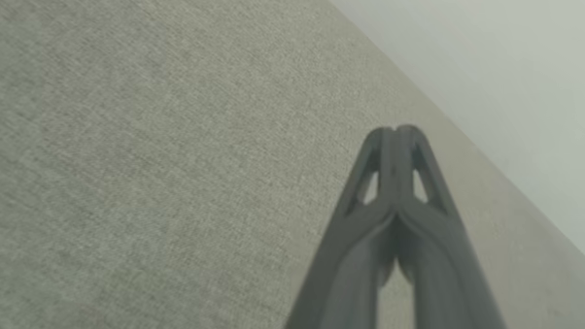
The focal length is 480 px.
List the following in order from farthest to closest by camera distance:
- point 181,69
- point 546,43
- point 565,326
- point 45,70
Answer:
1. point 546,43
2. point 565,326
3. point 181,69
4. point 45,70

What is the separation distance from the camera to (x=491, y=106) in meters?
0.681

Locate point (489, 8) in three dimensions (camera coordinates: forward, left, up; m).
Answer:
(0.581, -0.257, 0.208)

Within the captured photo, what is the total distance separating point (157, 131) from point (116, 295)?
0.069 m

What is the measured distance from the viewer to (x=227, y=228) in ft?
0.718

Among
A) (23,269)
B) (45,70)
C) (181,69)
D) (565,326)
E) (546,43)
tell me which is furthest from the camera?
(546,43)

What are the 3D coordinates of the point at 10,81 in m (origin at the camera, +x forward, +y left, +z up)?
(0.193, 0.098, 0.031)

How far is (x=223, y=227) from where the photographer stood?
0.218 m

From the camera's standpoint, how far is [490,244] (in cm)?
36.3

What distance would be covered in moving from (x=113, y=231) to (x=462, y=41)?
0.556m

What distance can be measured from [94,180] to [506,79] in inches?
23.63

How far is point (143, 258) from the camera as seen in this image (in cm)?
19.3

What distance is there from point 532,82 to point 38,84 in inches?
24.65

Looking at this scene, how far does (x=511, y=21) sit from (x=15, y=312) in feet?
1.993

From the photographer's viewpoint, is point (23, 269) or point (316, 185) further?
point (316, 185)

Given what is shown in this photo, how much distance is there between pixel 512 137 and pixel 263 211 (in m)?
0.597

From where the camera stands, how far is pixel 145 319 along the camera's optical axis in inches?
7.27

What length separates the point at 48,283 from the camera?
17.3cm

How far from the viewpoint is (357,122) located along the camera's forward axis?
12.57 inches

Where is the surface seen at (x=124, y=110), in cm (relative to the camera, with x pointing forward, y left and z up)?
(21.5, 6.7, 2.3)

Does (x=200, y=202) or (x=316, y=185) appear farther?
(x=316, y=185)

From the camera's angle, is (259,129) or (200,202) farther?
(259,129)

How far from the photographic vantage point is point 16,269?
0.558ft
